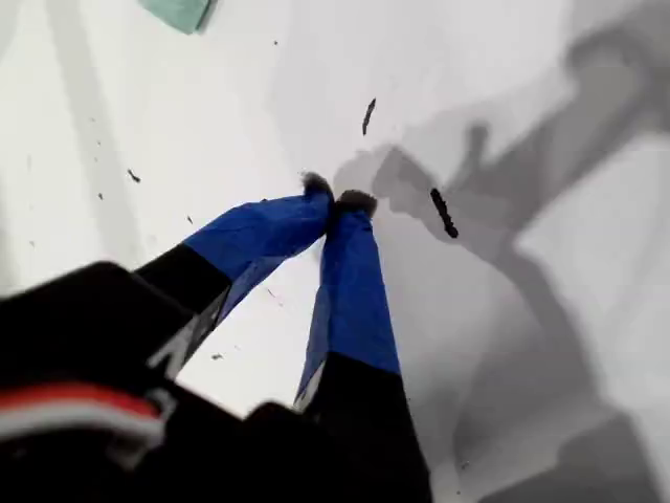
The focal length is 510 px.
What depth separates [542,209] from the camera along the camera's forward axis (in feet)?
0.45

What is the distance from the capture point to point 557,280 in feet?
0.46

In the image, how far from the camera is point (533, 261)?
142mm

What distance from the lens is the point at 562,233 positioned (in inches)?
5.31

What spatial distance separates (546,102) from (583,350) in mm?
67

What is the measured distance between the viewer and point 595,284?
0.13m

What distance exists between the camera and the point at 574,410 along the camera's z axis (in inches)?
5.77

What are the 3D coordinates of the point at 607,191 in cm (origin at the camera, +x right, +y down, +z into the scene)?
(6.7, -1.5, 12.6)

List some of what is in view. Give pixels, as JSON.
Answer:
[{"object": "shirt", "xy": [180, 12]}]

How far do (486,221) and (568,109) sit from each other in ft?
0.12

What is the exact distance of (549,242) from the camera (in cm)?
13.8

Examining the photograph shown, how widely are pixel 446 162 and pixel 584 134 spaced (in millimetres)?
37

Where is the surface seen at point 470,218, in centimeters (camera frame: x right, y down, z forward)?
(4.0, -1.0, 14.9)

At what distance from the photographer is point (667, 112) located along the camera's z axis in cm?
11.5
